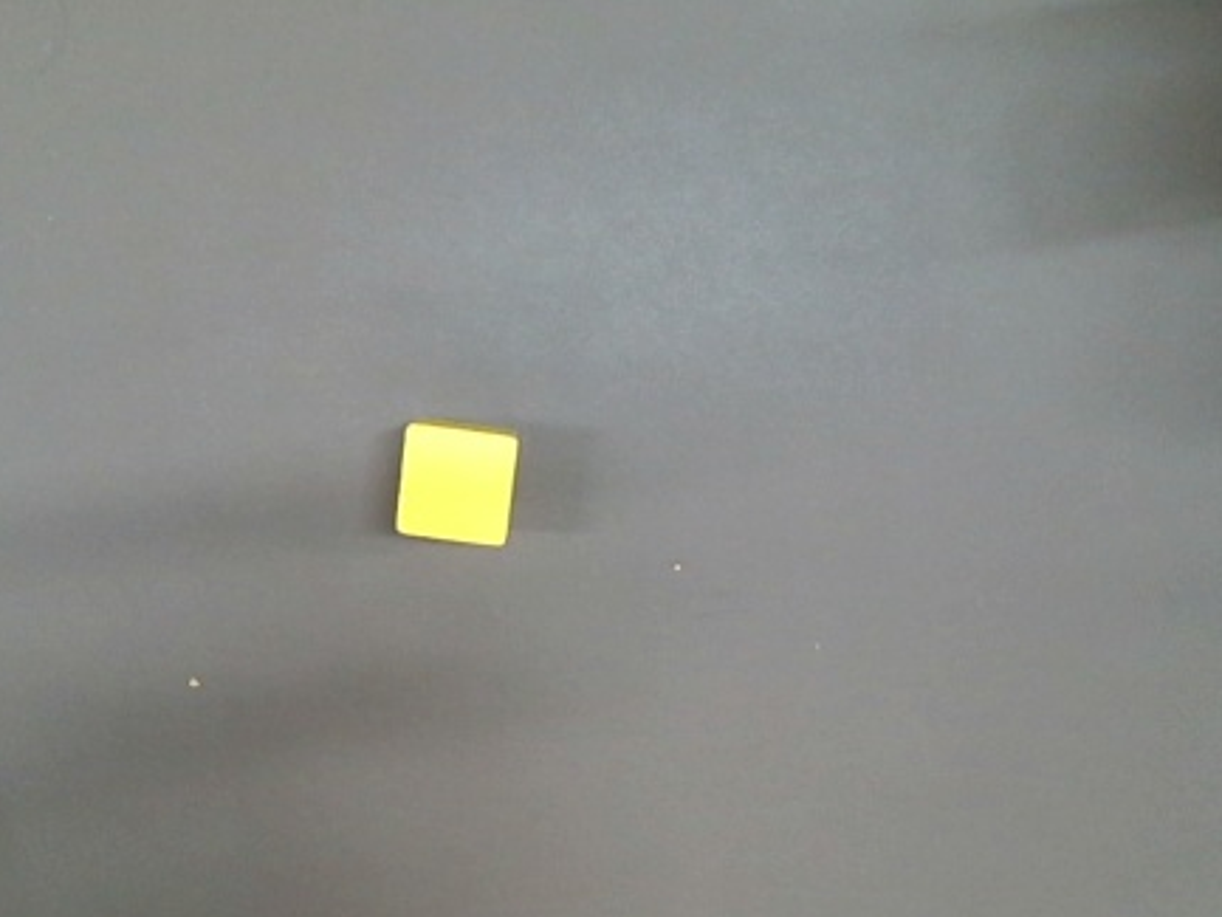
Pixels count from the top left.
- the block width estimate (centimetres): 5.1
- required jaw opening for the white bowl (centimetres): no white bowl visible
